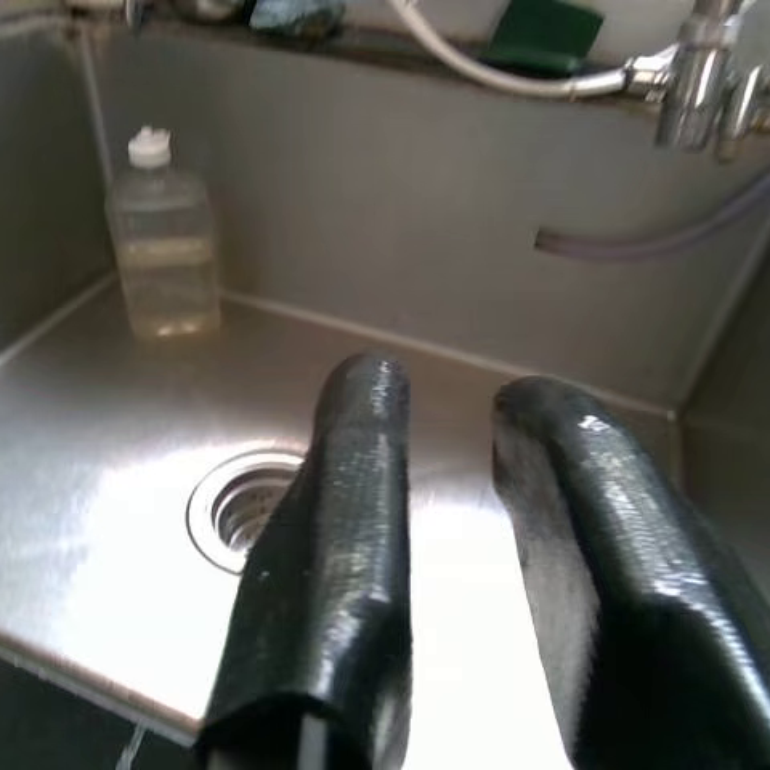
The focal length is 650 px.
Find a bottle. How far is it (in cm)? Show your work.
Position in the image: (161, 217)
Endpoints: (145, 127), (180, 334)
Apparent span = √((180 - 145)² + (334 - 127)²) = 210 px
Physical span ≈ 16.4 cm
Distance = focal length × physical span / apparent span = 650 × 16.4 / 210 = 50.8 cm
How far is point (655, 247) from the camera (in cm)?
43.0
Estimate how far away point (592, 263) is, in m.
0.451
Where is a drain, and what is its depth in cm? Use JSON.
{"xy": [233, 504], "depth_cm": 42.8}
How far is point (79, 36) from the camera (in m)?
0.478
